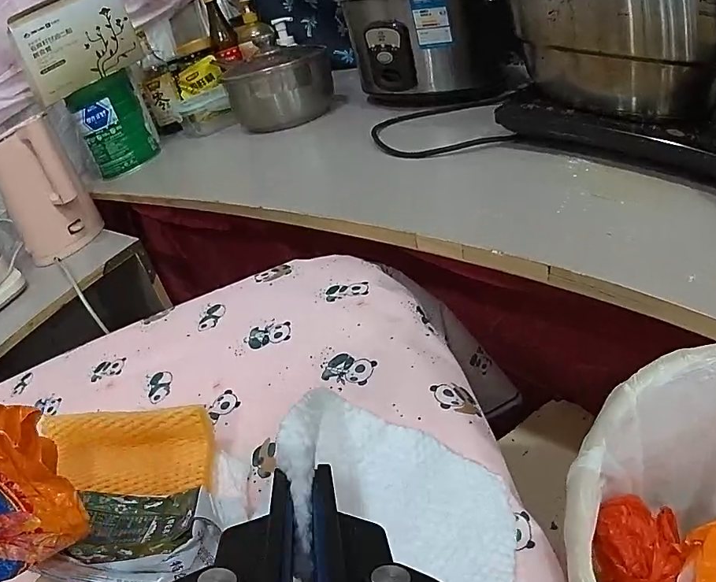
**Question:** I want to know how far the surface at [19, 562] is from the camera. Measure in inches. Tell me briefly.
**Answer:** It's 6.0 in away.

**Question:** Estimate the camera's range to the surface at [272, 321]. Measure in inches. Tell me briefly.
**Answer:** Maybe 15.0 in.

**Question:** Need to know how much deeper the surface at [271, 75] is than the surface at [101, 480]. Measure in inches. Tell me briefly.
**Answer:** 17.0 in behind.

